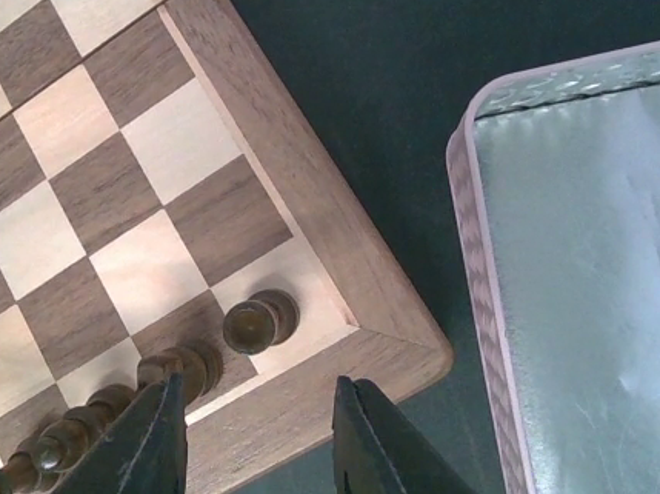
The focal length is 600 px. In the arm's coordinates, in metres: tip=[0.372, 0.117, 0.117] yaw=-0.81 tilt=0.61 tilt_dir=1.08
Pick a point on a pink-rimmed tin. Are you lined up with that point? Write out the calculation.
Pink-rimmed tin: pixel (619, 294)
Spot straight below the gripper: (318, 350)
Error right in the image ≈ 0.087 m
Error up in the image ≈ 0.015 m
Image right, in the arm's axes = (cos(yaw), sin(yaw)) = (cos(-0.81), sin(-0.81)) = (0.689, -0.724)
Image up, in the arm's axes = (-sin(yaw), cos(yaw)) = (0.724, 0.689)
Move = error right × image right + error up × image up = 0.087 × (0.689, -0.724) + 0.015 × (0.724, 0.689) = (0.071, -0.053) m
Target = tip + move = (0.372, 0.117) + (0.071, -0.053) = (0.443, 0.064) m
Length of the move = √(0.071² + (-0.053)²) = 0.089 m
Lined up (within 0.02 m)? 0.089 ≥ 0.02, so no
